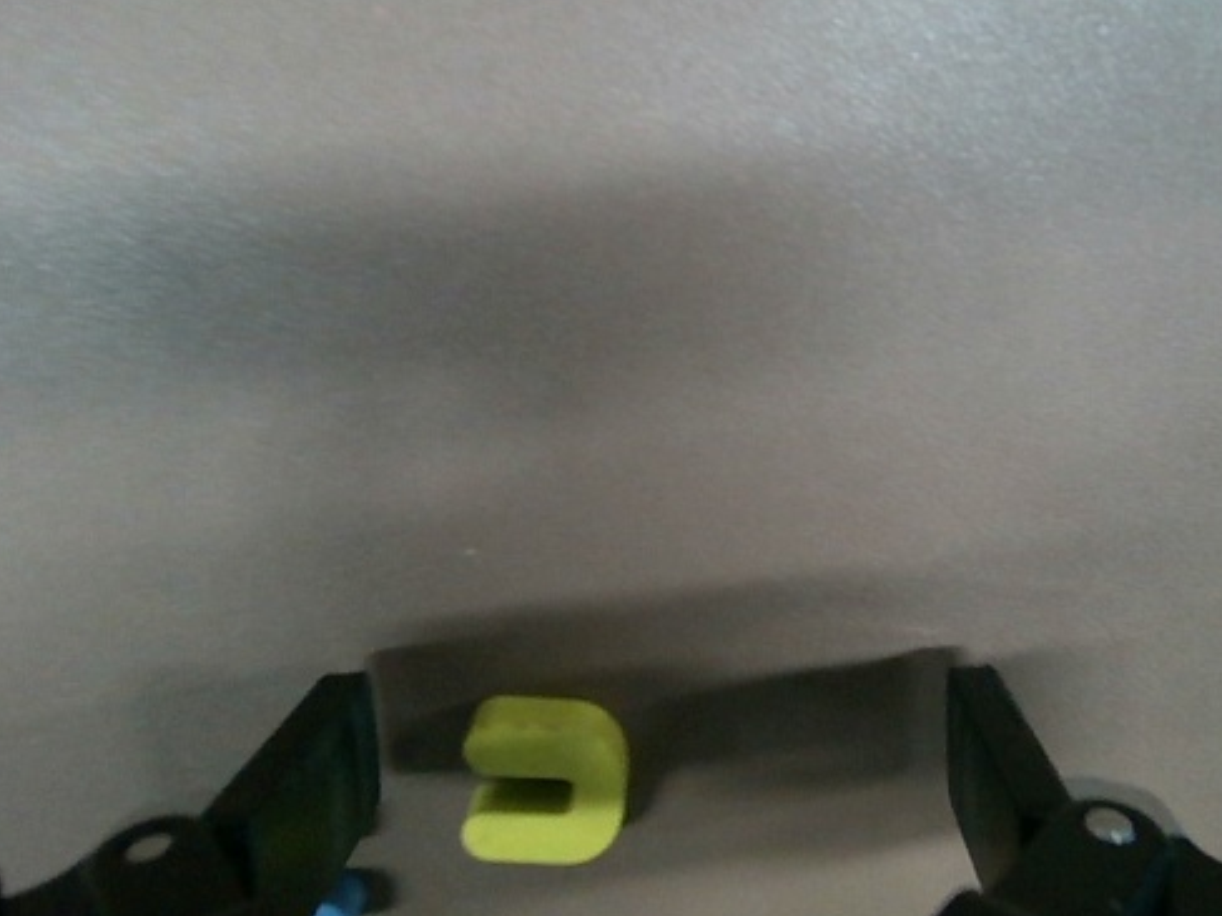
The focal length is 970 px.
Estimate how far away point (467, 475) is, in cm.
14.3
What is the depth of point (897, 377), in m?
0.141
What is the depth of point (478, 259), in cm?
13.7
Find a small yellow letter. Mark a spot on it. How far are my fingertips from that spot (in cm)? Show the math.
Where the fingertips would meet: pixel (664, 683), depth ≈ 16.4 cm
Small yellow letter: pixel (545, 776), depth ≈ 14.4 cm
Forward = object depth - fingertip depth = 14.4 - 16.4 = -2.0 cm
Right of the fingertips ≈ -1.6 cm
Down from the fingertips ≈ 0.7 cm
Total distance = √(forward² + right² + down²) = √((-2.0)² + (-1.6)² + 0.7²) = 2.7 cm
